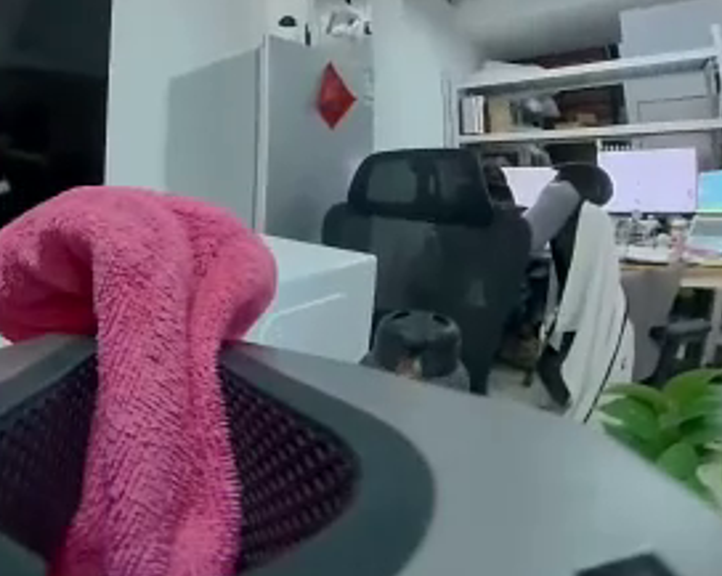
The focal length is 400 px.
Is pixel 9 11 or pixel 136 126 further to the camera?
pixel 136 126

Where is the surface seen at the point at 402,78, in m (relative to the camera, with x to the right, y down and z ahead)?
(0.307, -1.133, 2.192)

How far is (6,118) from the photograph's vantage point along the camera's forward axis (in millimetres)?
398

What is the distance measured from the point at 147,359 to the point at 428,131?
3.260m

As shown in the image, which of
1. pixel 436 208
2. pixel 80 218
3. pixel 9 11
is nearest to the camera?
pixel 80 218

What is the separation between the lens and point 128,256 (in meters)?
0.085

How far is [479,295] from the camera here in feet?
3.390

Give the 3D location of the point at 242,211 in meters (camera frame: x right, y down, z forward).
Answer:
(-0.312, -0.202, 1.076)

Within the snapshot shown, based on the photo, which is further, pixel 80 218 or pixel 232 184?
pixel 232 184

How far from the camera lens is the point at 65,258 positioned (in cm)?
8.4

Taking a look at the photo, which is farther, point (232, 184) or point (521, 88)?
point (521, 88)

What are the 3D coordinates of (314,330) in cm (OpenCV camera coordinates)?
(-6.0, 5.7, 57.2)

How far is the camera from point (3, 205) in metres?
0.439

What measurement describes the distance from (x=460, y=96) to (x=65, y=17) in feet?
10.857

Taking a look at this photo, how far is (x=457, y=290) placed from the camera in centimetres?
105.6

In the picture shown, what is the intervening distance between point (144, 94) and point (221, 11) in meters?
0.542

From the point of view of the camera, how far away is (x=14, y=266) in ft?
0.268

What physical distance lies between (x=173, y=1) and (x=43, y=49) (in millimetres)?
1017

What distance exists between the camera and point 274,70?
3.104 ft

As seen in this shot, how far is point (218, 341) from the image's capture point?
0.102 metres

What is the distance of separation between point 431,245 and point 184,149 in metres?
0.822

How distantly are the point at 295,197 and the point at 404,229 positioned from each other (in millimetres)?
299

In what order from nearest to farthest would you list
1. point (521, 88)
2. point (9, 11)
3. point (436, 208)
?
point (9, 11), point (436, 208), point (521, 88)
